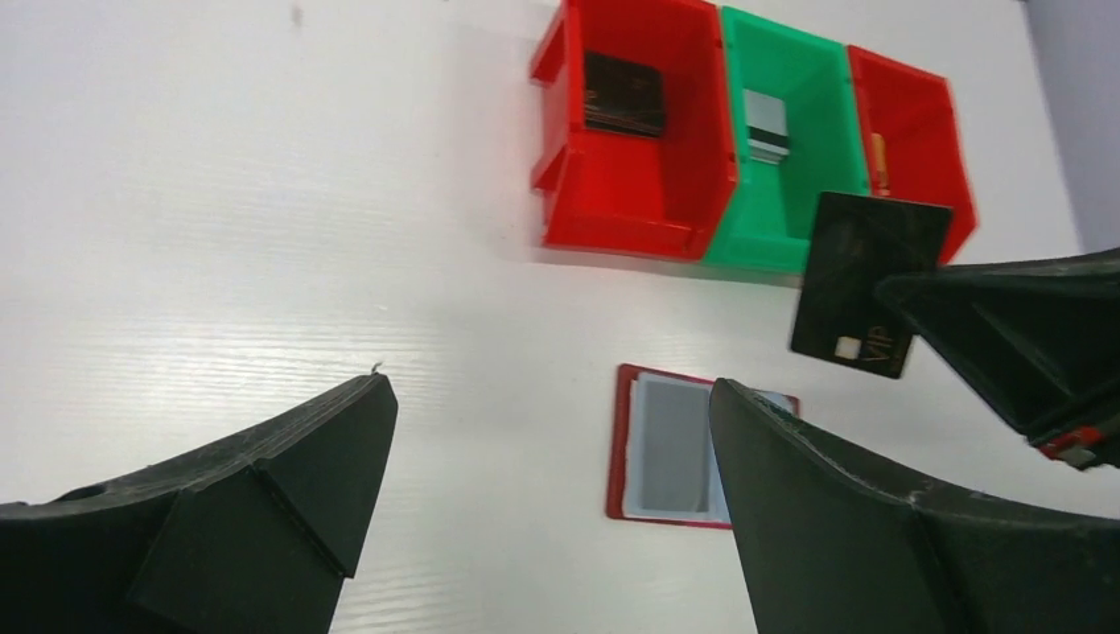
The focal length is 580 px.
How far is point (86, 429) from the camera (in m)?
0.284
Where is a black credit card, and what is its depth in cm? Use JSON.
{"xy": [864, 283], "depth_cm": 26.1}
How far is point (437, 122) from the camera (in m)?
0.392
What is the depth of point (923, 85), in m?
0.487
